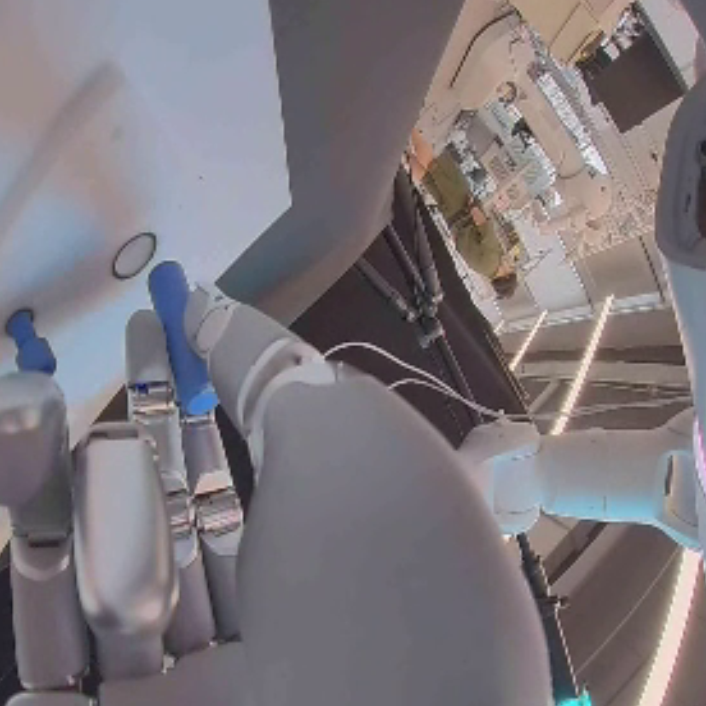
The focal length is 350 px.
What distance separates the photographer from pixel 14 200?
0.058 meters

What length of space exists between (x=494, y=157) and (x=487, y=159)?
0.089 metres

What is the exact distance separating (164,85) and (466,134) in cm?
377.0

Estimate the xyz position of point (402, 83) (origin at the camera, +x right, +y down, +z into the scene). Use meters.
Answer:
(0.038, -0.144, 0.212)

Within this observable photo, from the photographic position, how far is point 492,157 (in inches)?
125.77

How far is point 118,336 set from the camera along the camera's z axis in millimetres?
156

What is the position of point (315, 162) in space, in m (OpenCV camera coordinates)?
(-0.020, -0.097, 0.210)

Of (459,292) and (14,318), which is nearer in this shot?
(14,318)

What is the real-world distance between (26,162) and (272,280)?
0.275 m

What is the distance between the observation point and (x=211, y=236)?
0.171m

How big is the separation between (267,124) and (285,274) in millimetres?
218

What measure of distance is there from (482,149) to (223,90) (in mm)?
3720

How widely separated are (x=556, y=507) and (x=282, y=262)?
0.399 m

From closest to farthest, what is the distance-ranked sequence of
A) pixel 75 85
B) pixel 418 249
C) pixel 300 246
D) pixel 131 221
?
pixel 75 85 < pixel 131 221 < pixel 300 246 < pixel 418 249

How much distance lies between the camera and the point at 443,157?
293.8 cm

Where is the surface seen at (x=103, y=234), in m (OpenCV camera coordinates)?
(-0.085, -0.038, 0.100)

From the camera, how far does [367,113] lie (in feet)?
0.690

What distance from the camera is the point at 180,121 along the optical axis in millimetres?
97

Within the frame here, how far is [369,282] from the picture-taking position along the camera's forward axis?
703mm

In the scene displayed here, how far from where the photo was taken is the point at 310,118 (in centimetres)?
16.5

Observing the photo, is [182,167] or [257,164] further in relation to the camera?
[257,164]

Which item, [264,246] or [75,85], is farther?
[264,246]

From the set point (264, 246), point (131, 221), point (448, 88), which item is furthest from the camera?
point (448, 88)
